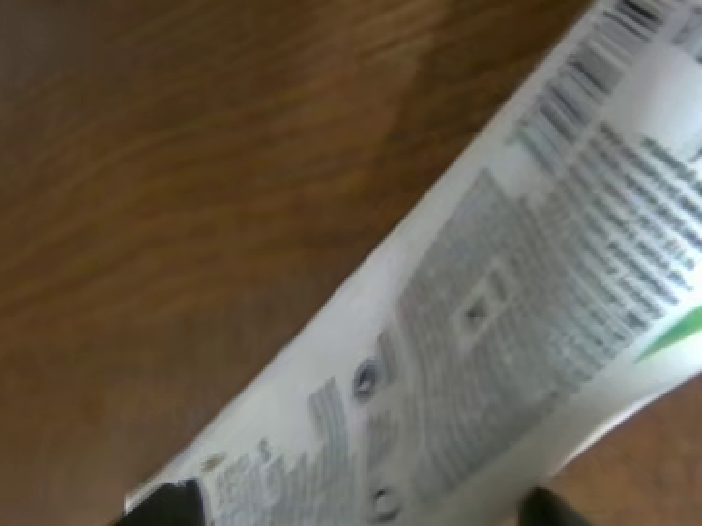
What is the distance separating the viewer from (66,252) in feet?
0.591

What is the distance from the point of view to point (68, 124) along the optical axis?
0.176 metres

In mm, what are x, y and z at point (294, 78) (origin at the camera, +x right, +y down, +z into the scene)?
(-12, -41, 141)

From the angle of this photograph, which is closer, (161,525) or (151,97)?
(161,525)

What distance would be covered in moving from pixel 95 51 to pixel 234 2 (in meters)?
0.047

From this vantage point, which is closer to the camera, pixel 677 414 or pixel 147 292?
pixel 677 414

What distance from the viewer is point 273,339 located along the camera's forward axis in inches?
5.89

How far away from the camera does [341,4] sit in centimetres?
13.5

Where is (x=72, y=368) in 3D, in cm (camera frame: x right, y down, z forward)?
(-8.2, 3.1, 18.3)

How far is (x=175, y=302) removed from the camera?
0.534 ft

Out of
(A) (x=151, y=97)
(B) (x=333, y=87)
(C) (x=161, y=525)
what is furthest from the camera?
(A) (x=151, y=97)

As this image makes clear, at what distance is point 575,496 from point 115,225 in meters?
0.131

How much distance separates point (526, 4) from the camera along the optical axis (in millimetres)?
118

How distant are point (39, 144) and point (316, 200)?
94mm

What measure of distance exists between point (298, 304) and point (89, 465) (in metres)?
0.091

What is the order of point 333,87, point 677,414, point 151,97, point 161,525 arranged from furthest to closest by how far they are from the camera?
1. point 151,97
2. point 333,87
3. point 677,414
4. point 161,525

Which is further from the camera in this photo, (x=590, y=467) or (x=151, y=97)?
(x=151, y=97)

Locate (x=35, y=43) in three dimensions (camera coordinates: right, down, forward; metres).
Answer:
(-0.089, -0.062, 0.179)

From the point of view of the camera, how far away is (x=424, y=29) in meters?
0.127

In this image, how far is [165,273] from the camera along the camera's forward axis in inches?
6.44

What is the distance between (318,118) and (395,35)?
0.079 ft

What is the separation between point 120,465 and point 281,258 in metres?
0.083

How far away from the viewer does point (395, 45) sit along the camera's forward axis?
13.0 cm
